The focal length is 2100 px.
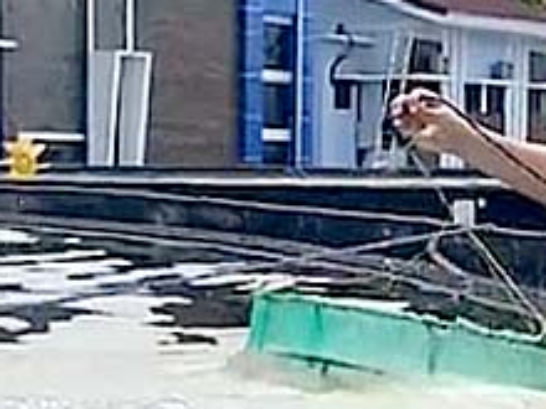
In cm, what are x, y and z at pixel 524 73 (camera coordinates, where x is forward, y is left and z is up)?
(3463, -417, 218)

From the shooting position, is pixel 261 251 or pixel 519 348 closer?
pixel 519 348

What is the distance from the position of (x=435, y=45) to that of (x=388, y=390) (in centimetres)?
2581

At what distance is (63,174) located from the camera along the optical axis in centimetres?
2031

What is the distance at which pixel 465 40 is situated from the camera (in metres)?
32.4

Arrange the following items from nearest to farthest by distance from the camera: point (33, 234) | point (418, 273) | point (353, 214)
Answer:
point (418, 273) < point (353, 214) < point (33, 234)

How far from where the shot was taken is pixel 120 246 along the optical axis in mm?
12128

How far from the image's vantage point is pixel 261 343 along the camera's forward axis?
7311 millimetres

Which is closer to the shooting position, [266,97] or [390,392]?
[390,392]

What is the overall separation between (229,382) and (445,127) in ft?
6.26

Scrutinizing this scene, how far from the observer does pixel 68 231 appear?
43.1 feet

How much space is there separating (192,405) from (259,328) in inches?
52.2

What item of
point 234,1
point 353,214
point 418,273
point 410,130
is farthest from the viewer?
point 234,1

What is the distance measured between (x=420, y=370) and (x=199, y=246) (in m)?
5.20

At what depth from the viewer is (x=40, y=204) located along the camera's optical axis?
1414 cm

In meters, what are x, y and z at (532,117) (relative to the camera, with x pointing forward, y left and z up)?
(35.31, -4.38, 1.47)

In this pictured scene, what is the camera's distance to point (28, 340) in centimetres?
775

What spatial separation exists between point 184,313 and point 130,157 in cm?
1991

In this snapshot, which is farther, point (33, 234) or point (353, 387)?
point (33, 234)

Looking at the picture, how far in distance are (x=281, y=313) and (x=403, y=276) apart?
5.86ft

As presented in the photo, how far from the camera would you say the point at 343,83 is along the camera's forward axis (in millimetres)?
32400

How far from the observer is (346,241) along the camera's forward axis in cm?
1057

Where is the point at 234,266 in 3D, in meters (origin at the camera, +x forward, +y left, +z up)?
(10.59, 0.19, -0.31)
